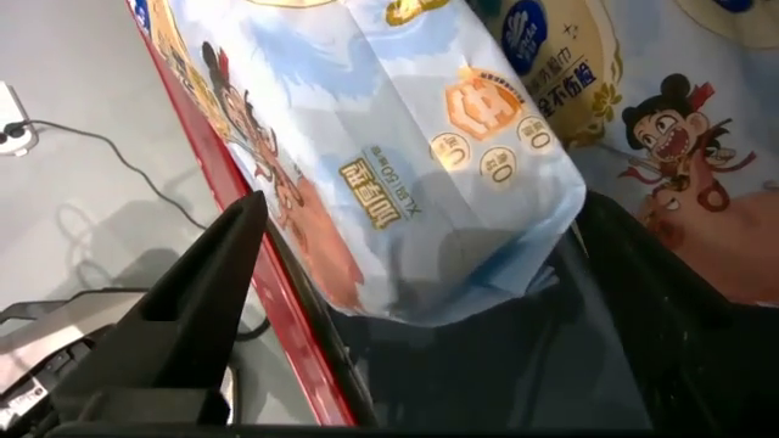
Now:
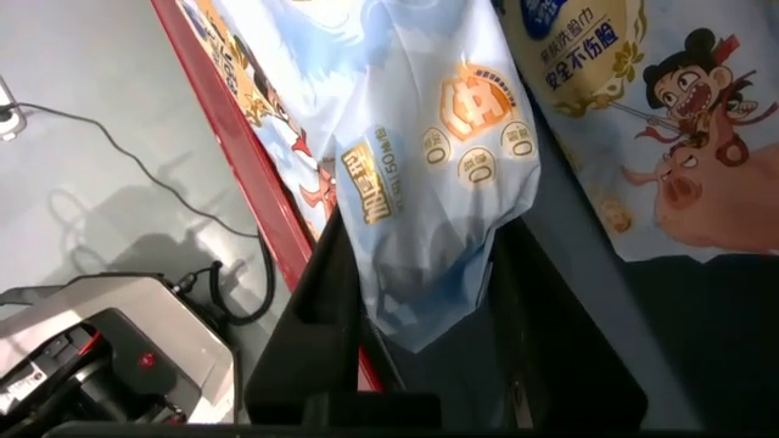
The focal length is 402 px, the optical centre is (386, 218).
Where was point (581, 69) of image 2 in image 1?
[562, 107]
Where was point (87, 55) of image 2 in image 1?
[98, 73]
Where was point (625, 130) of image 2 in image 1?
[607, 169]
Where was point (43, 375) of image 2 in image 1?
[43, 390]
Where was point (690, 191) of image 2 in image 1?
[674, 234]
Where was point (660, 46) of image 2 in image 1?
[636, 89]
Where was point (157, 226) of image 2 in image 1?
[162, 241]
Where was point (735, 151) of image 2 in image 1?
[716, 197]
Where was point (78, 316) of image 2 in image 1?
[80, 332]
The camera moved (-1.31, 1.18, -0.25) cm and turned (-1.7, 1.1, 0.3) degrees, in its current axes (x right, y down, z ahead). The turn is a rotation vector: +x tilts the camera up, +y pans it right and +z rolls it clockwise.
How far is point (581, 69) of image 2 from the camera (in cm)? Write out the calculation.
In image 1: (562, 107)
Lens distortion: small
Corrected for the turn = (562, 107) rotated by (1.7, -1.1, -0.3) degrees = (554, 94)
Parallax in x = 554 - 581 = -27 px
Pixels from centre = 554 - 386 = 168 px
Depth = (focal length × move right - pixels from centre × move ahead) / parallax = (402 × (-1.31) - 168 × (-0.25)) / (-27) = (-526.62 - (-42)) / (-27) = -484.62 / (-27) = 17.9 cm
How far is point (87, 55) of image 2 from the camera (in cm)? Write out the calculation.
In image 1: (98, 73)
Lens distortion: small
Corrected for the turn = (98, 73) rotated by (1.7, -1.1, -0.3) degrees = (82, 59)
Parallax in x = 82 - 87 = -5 px, too small to triangulate
Depth ≈ 108.3 cm
